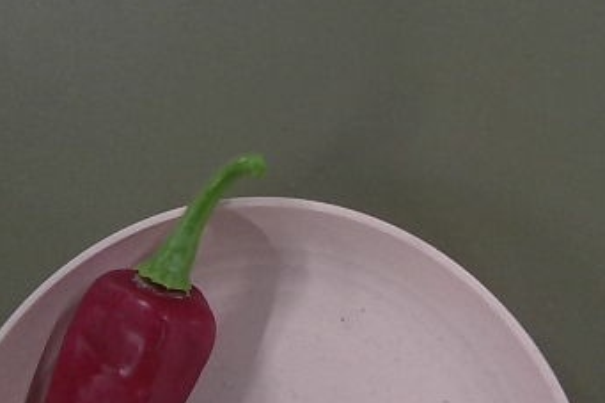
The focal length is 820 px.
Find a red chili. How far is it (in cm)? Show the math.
Pixel: (133, 352)
Opposite edges: (68, 329), (194, 382)
Apparent size = √((194 − 68)² + (382 − 329)²) = 137 px
True size ≈ 4.1 cm
Distance from the camera = focal length × true size / apparent size = 820 × 4.1 / 137 = 24.5 cm
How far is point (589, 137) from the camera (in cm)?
28.2
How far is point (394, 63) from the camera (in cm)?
29.7
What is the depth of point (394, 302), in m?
0.266
